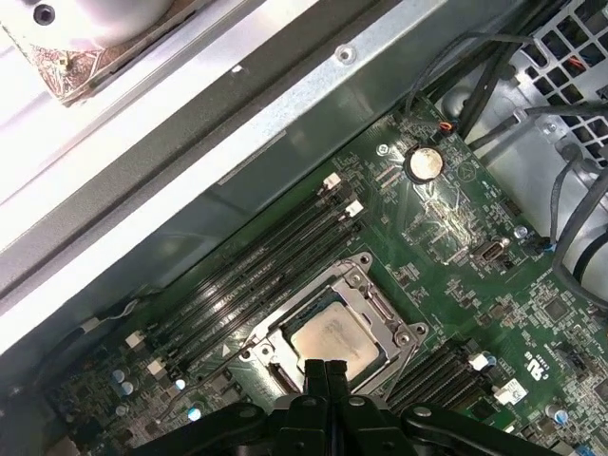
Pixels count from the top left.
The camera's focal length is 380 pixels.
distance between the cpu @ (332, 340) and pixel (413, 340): 5.0 cm
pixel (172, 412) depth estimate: 23.2 cm
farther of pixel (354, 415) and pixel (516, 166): pixel (516, 166)
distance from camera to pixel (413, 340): 22.9 cm
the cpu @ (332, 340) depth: 22.5 cm
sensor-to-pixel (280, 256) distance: 23.3 cm
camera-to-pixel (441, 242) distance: 23.5 cm
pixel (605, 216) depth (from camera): 24.8 cm
